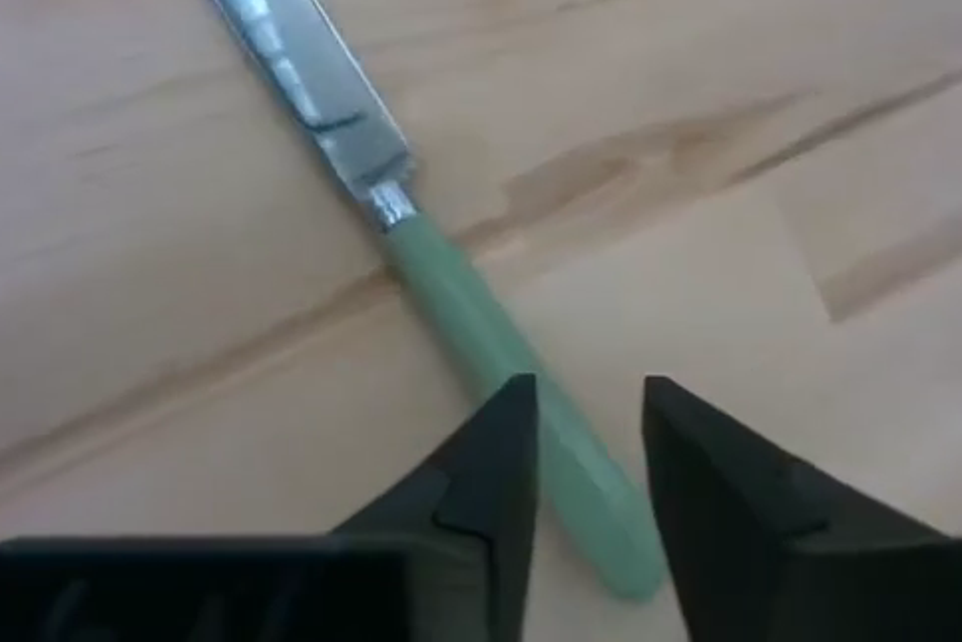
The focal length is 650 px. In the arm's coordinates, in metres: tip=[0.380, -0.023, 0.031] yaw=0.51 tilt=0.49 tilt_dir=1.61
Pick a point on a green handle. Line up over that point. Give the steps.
Green handle: at (600, 503)
Spot straight below the gripper: (537, 387)
Offset right in the picture: about 0.013 m
Offset up in the picture: about -0.026 m
Picture right, in the arm's axes = (cos(yaw), sin(yaw)) = (cos(0.51), sin(0.51)) = (0.873, 0.488)
Picture up, in the arm's axes = (-sin(yaw), cos(yaw)) = (-0.488, 0.873)
Move = offset right * picture right + offset up * picture up = 0.013 * (0.873, 0.488) + (-0.026) * (-0.488, 0.873) = (0.024, -0.016) m
New position = tip + move = (0.380, -0.023) + (0.024, -0.016) = (0.404, -0.039) m
Length of the move = sqrt(0.024^2 + (-0.016)^2) = 0.029 m
Lined up before the move (within 0.02 m)? 0.029 >= 0.02, so no
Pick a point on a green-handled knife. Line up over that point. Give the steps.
Green-handled knife: at (269, 4)
Spot straight below the gripper: (537, 387)
Offset right in the picture: about -0.060 m
Offset up in the picture: about 0.085 m
Picture right, in the arm's axes = (cos(yaw), sin(yaw)) = (cos(0.51), sin(0.51)) = (0.873, 0.488)
Picture up, in the arm's axes = (-sin(yaw), cos(yaw)) = (-0.488, 0.873)
Move = offset right * picture right + offset up * picture up = -0.060 * (0.873, 0.488) + 0.085 * (-0.488, 0.873) = (-0.094, 0.045) m
New position = tip + move = (0.380, -0.023) + (-0.094, 0.045) = (0.286, 0.022) m
Length of the move = sqrt((-0.094)^2 + 0.045^2) = 0.104 m
Lined up before the move (within 0.02 m)? 0.104 >= 0.02, so no
